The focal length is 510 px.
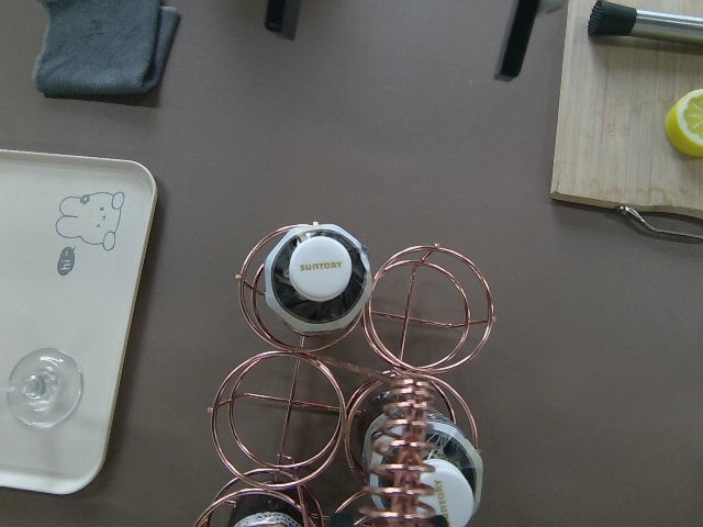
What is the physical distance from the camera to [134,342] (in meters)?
0.47

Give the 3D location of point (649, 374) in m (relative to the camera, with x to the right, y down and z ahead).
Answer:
(0.261, 0.095, 0.447)

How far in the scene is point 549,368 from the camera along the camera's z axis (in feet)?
1.48

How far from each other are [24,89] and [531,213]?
0.53 metres

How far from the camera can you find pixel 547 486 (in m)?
0.43

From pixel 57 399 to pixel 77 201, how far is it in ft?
0.62

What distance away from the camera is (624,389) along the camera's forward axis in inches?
17.55

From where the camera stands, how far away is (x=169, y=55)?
21.02 inches

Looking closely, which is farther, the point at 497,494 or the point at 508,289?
the point at 508,289

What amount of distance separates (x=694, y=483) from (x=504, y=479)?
0.522ft

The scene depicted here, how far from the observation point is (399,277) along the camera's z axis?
475 mm

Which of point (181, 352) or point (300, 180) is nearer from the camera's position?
point (181, 352)

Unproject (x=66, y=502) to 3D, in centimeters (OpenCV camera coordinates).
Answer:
(-24.9, 20.6, 44.3)

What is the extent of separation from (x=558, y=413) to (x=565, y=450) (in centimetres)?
3.1

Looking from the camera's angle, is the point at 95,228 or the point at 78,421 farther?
the point at 95,228

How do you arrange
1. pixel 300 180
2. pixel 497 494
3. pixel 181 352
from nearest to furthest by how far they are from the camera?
pixel 497 494 → pixel 181 352 → pixel 300 180

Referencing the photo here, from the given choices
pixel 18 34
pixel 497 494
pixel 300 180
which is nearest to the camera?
pixel 497 494

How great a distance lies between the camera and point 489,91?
51.0cm

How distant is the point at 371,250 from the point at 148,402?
9.62 inches

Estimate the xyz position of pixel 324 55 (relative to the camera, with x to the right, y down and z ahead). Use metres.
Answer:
(-0.028, -0.218, 0.527)

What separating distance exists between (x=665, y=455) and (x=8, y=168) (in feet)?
2.20

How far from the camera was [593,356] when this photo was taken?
1.485 feet

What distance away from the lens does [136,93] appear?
522mm
